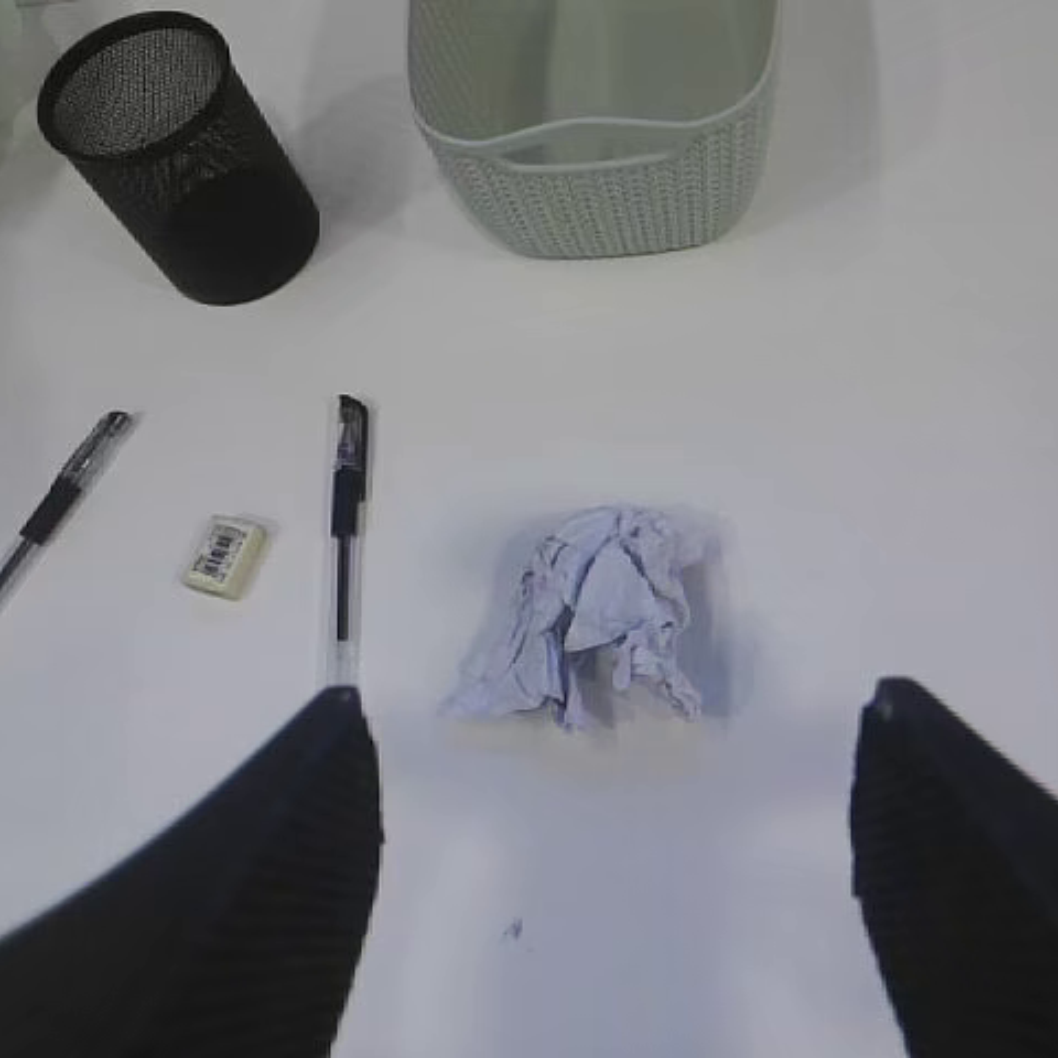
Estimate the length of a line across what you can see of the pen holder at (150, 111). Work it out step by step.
True size ≈ 7.8 cm
Opposite edges: (118, 217), (253, 100)
Size in the image = sqrt((253 - 118)^2 + (217 - 100)^2) = 179 px
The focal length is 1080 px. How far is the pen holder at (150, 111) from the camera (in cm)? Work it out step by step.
Distance = focal length * true size / size in the image = 1080 * 7.8 / 179 = 47.1 cm
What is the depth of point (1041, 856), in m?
0.08
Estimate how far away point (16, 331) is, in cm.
53.7
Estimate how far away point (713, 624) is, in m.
0.42
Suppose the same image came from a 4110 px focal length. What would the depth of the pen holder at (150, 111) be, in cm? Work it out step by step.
Distance = focal length * true size / size in the image = 4110 * 7.8 / 179 = 179.1 cm
